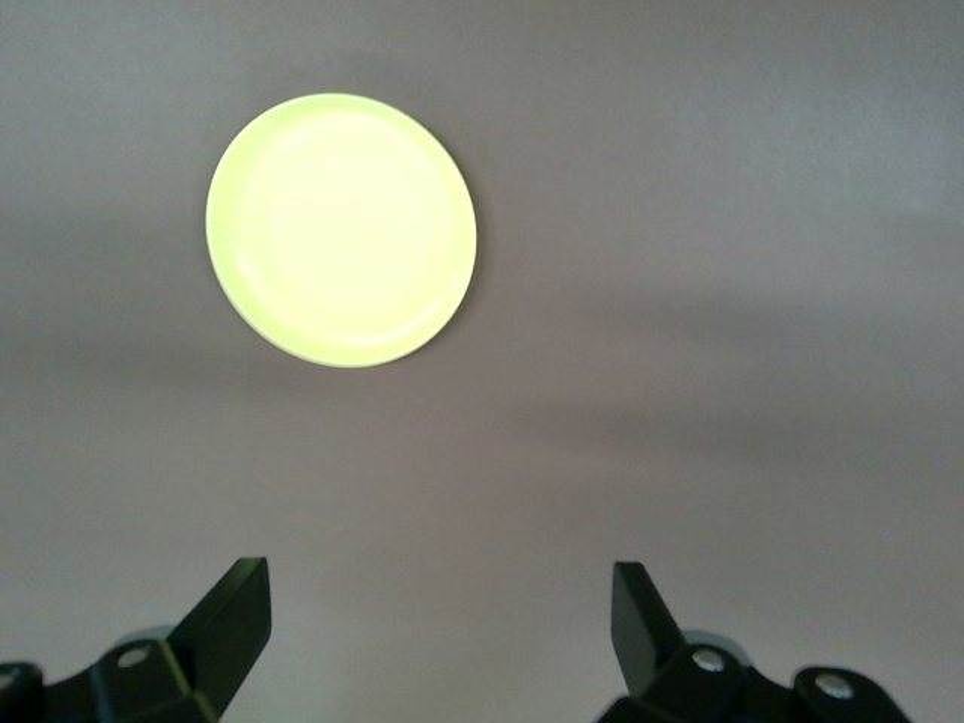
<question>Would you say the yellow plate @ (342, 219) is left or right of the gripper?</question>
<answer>Left.</answer>
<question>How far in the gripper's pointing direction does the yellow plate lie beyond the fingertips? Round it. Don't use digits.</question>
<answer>Twenty-seven centimetres.</answer>
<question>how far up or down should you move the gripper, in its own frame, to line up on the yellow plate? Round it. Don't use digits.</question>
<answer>Thirteen centimetres up.</answer>
